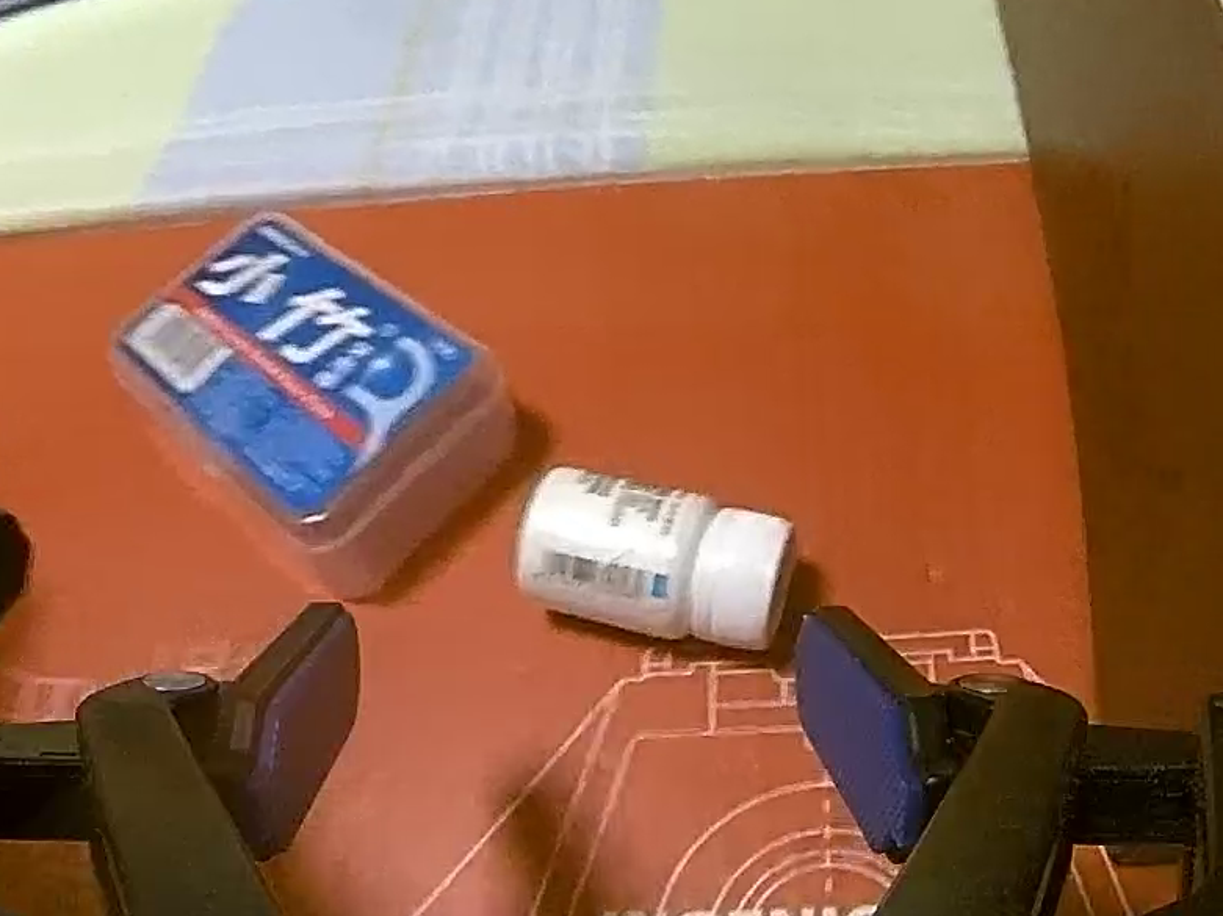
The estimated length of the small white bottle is 4.9 centimetres.
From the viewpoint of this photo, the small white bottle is 20.3 centimetres away.
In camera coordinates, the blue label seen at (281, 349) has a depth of 24.0 centimetres.
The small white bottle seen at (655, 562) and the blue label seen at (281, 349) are 9.2 centimetres apart.
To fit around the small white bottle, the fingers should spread 2.7 centimetres.
